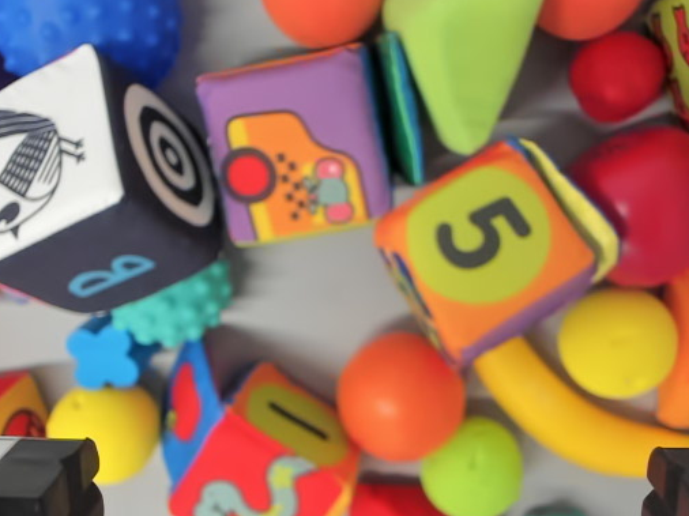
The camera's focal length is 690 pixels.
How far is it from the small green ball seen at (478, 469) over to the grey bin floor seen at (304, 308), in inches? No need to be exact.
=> The distance is about 5 in.
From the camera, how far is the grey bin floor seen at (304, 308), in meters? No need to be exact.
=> About 0.42 m from the camera.
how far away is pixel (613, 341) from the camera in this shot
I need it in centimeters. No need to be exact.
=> It's about 35 cm away.
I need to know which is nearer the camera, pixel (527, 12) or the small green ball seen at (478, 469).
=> Pixel (527, 12) sits closer.
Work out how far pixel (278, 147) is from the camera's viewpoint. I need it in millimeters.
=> Maybe 310 mm.
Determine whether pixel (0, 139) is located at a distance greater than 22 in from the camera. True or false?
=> false
